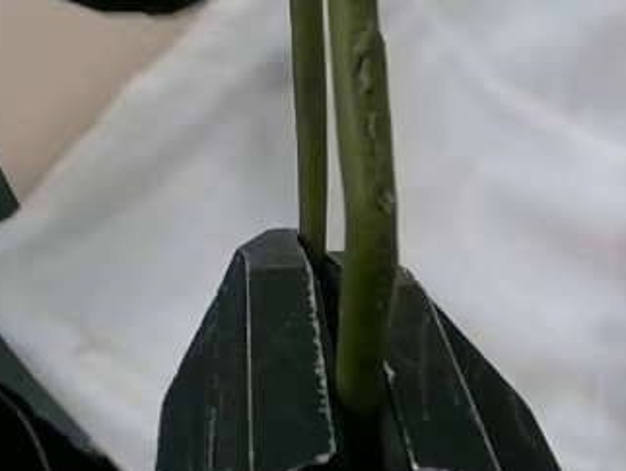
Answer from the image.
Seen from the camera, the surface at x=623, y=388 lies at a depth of 216 mm.
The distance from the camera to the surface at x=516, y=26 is 309 mm.
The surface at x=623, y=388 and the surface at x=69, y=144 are 321 mm apart.
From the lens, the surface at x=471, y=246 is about 265 mm away.
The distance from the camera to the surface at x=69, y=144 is 428 mm.
